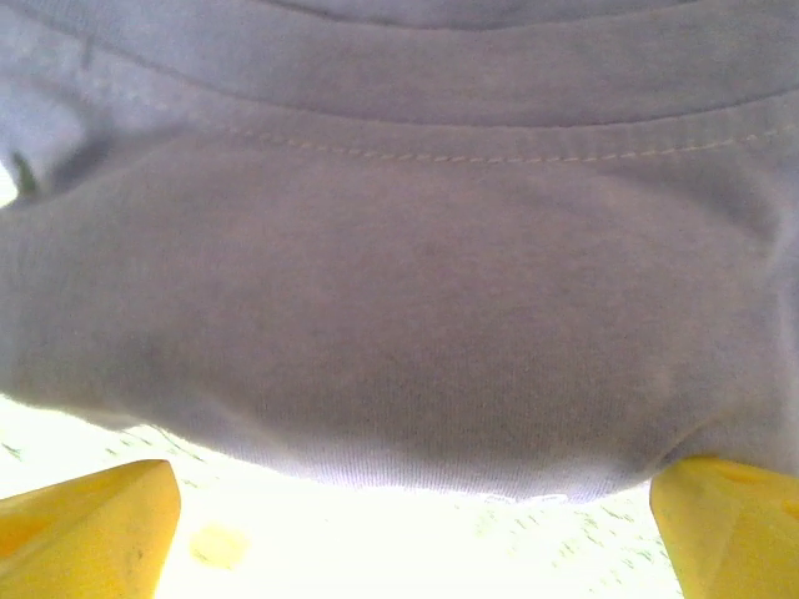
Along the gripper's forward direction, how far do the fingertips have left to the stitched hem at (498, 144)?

59 mm

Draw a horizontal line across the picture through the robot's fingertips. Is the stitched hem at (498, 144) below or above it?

above

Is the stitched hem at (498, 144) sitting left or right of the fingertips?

right

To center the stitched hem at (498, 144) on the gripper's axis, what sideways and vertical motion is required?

right 22 mm, up 54 mm

